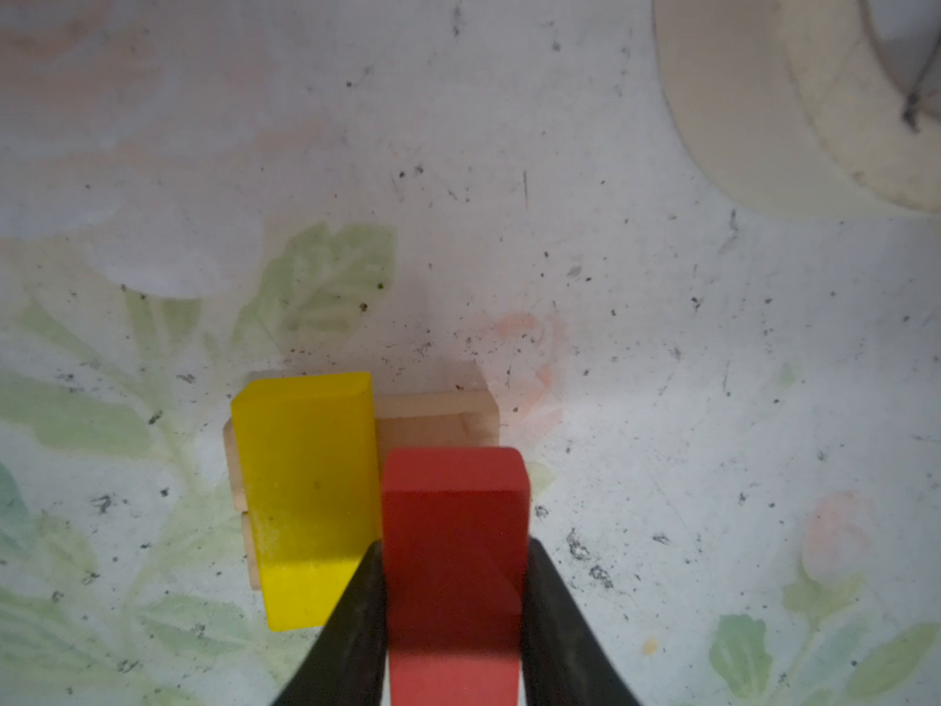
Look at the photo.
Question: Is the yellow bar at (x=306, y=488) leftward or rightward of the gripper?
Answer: Left

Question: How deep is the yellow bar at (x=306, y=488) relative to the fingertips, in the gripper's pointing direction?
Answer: 9 mm

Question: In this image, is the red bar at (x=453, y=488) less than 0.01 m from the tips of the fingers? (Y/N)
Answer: N

